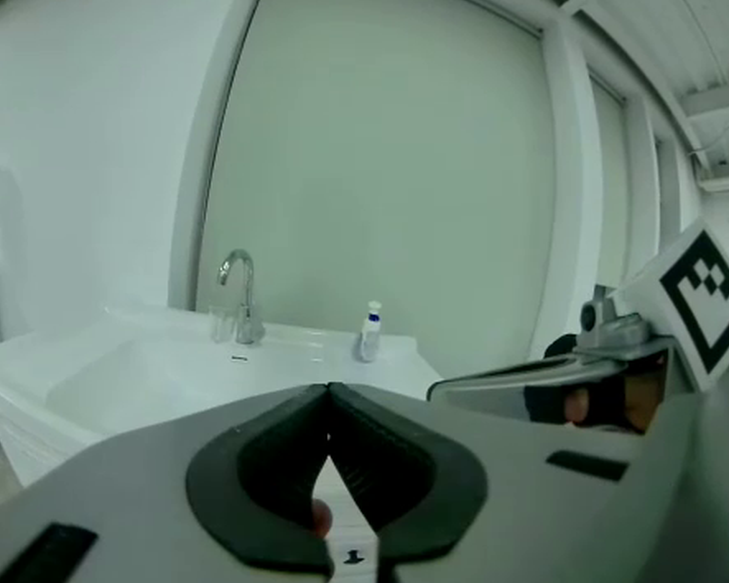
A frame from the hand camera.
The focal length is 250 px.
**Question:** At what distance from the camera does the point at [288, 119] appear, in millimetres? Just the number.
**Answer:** 733

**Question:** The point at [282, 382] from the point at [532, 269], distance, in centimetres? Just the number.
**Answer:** 119.0

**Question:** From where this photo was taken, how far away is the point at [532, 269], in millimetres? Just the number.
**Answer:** 1110

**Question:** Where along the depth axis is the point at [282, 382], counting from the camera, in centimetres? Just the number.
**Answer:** 58.9

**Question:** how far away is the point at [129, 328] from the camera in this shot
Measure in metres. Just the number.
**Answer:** 0.496

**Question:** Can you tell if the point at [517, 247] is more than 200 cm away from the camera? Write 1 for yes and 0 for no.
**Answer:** 0

